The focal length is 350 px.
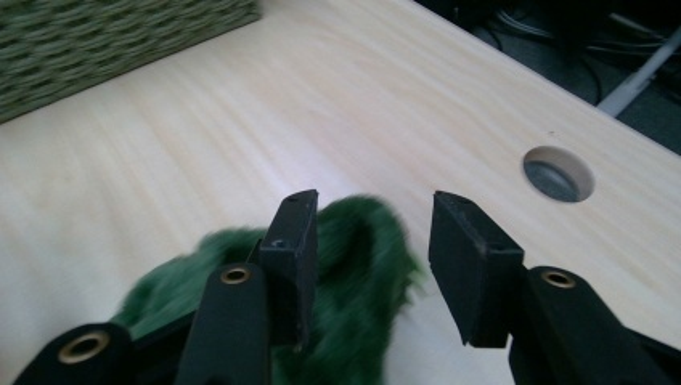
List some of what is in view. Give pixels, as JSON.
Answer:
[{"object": "cloth", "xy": [354, 241]}]

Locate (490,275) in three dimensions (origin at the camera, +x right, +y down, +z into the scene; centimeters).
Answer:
(3.1, 1.7, 7.1)

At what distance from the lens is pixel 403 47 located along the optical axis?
320mm

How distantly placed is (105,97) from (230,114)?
0.341 feet

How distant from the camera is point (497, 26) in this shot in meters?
1.468

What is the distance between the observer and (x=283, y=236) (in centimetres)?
7.7

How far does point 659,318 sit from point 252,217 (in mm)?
243

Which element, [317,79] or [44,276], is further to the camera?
[317,79]

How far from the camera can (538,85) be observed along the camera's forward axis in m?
0.297

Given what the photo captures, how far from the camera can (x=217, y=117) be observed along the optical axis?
0.267 meters

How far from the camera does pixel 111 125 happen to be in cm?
26.0

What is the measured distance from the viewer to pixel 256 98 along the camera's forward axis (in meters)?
0.279

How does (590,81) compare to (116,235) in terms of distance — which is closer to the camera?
(116,235)

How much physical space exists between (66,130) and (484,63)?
343 millimetres

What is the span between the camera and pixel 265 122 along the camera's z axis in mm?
266

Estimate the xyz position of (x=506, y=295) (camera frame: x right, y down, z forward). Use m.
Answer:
(0.035, 0.022, 0.072)

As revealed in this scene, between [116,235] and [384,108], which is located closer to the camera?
[116,235]

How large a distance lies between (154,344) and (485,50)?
1.136 ft
